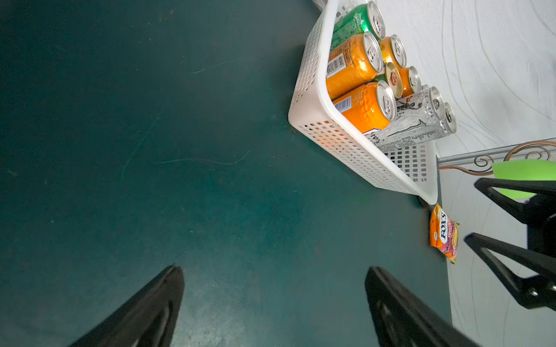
What depth would a depth sensor at the camera report for the orange can at (356, 64) in metres?
Answer:
0.260 metres.
What depth would a depth sensor at the camera report for the white perforated basket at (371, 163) in metres?
Answer:
0.316 metres.
What depth would a depth sensor at the camera report for the green can at (363, 19) in metres?
Answer:
0.279 metres.
